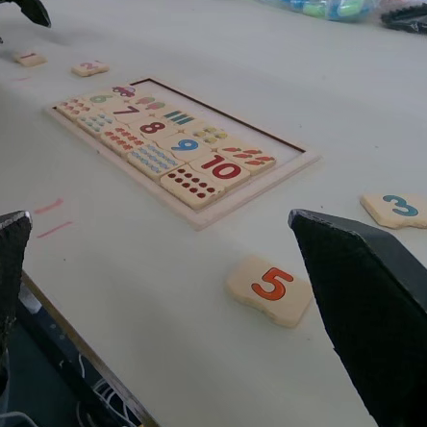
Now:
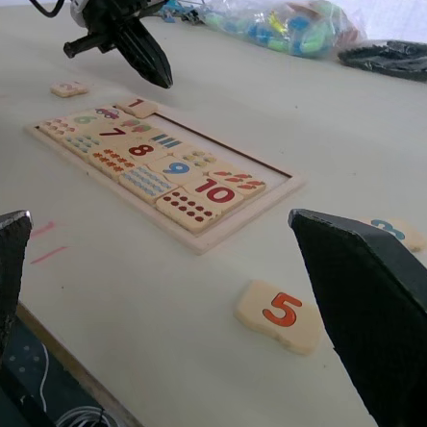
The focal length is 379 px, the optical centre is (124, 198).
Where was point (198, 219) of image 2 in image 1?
[200, 196]
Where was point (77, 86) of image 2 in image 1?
[98, 64]
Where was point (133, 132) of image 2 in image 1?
[146, 109]
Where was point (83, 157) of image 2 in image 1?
[95, 136]
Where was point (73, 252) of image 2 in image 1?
[77, 227]
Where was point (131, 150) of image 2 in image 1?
[142, 128]
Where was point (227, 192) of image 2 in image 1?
[233, 168]
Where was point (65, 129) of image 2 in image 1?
[81, 108]
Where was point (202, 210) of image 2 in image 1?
[205, 186]
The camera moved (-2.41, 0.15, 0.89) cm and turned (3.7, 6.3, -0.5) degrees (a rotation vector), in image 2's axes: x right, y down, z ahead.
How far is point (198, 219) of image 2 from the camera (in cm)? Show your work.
Same point in image 1: (200, 196)
Lens distortion: small
With the camera's turn undone = (200, 196) rotated by (-3.7, -6.3, 0.5) degrees = (157, 221)
Disparity in x = 157 - 198 = -41 px
Pixels from centre = 157 - 124 = 33 px
Depth = (focal length * move right - pixels from centre * move ahead) / disparity = (379 * (-2.41) - 33 * 0.89) / (-41) = (-913.39 - 29.37) / (-41) = -942.76 / (-41) = 23.0 cm
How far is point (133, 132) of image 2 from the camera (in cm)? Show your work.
Same point in image 1: (146, 109)
Lens distortion: small
With the camera's turn undone = (146, 109) rotated by (-3.7, -6.3, 0.5) degrees = (105, 135)
Disparity in x = 105 - 133 = -28 px
Pixels from centre = 105 - 124 = -19 px
Depth = (focal length * move right - pixels from centre * move ahead) / disparity = (379 * (-2.41) - (-19) * 0.89) / (-28) = (-913.39 - (-16.91)) / (-28) = -896.48 / (-28) = 32.0 cm
